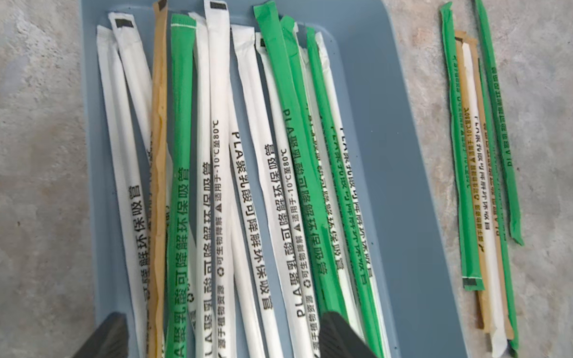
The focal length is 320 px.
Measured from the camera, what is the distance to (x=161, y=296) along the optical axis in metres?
0.143

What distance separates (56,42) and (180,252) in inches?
4.60

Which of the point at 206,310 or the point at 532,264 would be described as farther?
the point at 532,264

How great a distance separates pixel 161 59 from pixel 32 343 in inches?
5.16

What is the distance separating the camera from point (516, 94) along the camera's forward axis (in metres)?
0.358

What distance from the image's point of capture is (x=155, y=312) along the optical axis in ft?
0.455

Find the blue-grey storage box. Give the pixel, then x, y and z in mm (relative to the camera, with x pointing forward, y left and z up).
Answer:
(394, 148), at (220, -66, 20)

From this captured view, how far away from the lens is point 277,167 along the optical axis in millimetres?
186

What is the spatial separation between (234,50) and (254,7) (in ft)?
0.100

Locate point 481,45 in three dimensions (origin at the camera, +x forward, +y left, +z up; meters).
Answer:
(0.344, -0.186, 0.124)

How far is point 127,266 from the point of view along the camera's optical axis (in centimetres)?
14.6

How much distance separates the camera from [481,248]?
0.936 ft

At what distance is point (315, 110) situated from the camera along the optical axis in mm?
212

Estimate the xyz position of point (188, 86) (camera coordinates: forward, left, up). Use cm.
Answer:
(15.8, 5.1, 4.5)

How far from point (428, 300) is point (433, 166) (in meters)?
0.100

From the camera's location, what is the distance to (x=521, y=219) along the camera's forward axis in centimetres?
32.3

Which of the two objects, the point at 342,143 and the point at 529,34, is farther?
the point at 529,34

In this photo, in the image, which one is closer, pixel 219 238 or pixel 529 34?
pixel 219 238
